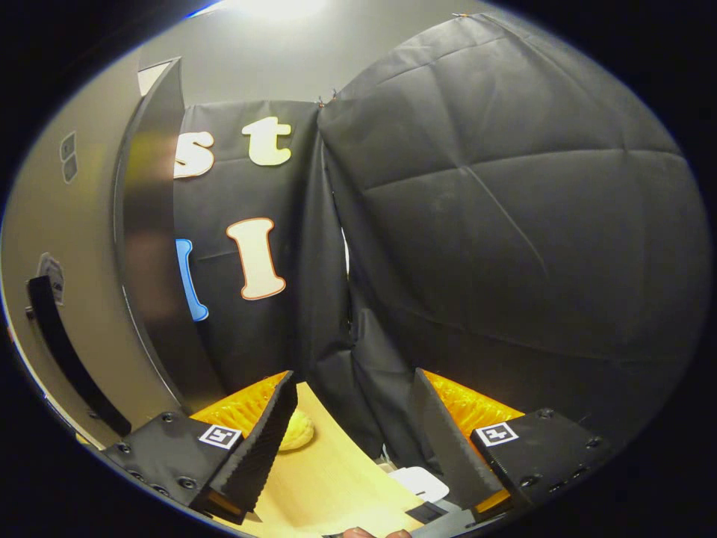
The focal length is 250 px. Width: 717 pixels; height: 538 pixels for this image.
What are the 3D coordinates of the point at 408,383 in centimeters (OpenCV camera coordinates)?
(17.9, 46.0, 74.6)

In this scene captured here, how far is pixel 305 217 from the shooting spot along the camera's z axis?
2.852 ft

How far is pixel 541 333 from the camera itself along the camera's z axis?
316 millimetres

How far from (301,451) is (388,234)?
0.72 metres

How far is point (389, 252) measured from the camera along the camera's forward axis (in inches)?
25.26

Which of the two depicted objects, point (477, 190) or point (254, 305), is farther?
point (254, 305)

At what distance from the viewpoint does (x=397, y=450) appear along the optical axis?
2.623 feet

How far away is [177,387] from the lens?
24.3cm

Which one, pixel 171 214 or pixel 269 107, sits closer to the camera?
pixel 171 214

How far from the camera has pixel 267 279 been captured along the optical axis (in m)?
0.78

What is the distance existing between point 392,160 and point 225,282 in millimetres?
643

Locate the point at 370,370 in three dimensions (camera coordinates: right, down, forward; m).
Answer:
(0.048, 0.439, 0.832)

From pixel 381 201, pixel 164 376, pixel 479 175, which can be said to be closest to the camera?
pixel 164 376

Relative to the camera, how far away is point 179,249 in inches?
22.38

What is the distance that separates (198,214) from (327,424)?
0.85m

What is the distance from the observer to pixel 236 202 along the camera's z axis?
2.335ft

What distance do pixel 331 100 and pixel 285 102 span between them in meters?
0.21

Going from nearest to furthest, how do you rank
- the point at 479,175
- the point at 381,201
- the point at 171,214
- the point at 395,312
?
the point at 479,175 → the point at 171,214 → the point at 381,201 → the point at 395,312

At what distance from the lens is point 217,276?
0.67m

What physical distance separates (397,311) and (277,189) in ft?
2.09

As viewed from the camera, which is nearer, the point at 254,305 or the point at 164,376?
the point at 164,376

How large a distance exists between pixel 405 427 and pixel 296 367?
1.784 ft

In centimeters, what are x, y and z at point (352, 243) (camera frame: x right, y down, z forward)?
(-2.2, -10.2, 82.7)
